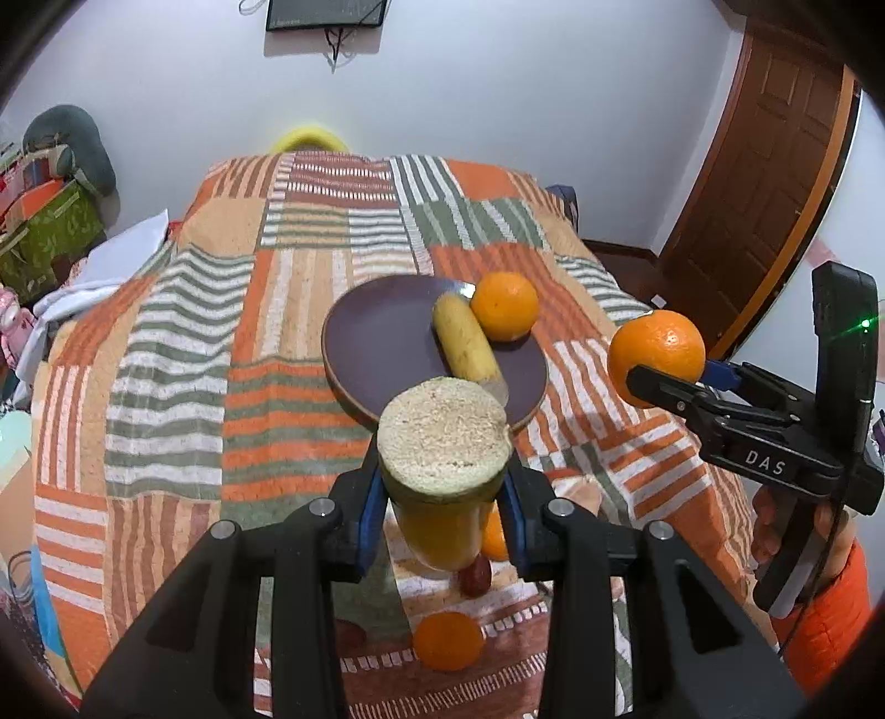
In distance from the camera, the orange at (506, 306) compared with the small dark red fruit at (476, 576) is farther.
Pushing the dark purple plate at (382, 343) to the small dark red fruit at (476, 576) moves it, in depth from the camera, closer
Vertical direction in the photo, the dark purple plate at (382, 343) to the small dark red fruit at (476, 576): down.
Toward the orange at (506, 306), the small dark red fruit at (476, 576) must move in the image in this vertical direction: up.
